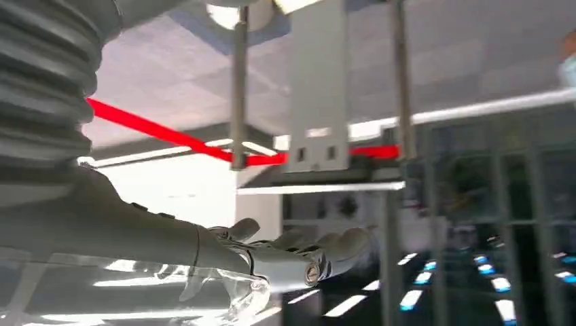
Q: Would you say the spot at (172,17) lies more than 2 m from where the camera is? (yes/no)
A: No
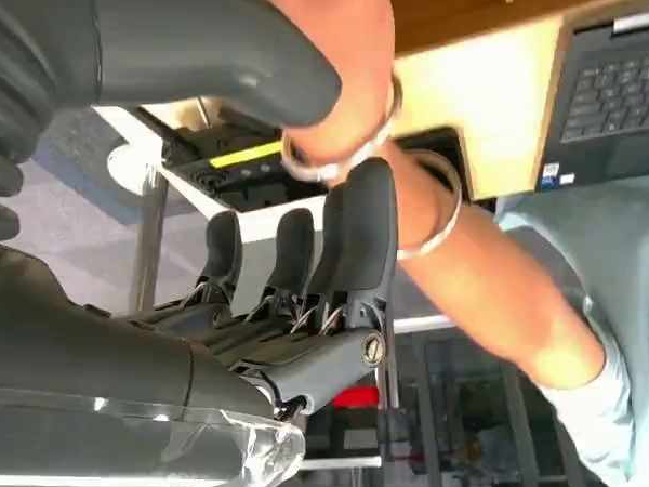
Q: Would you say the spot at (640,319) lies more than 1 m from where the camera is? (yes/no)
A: No
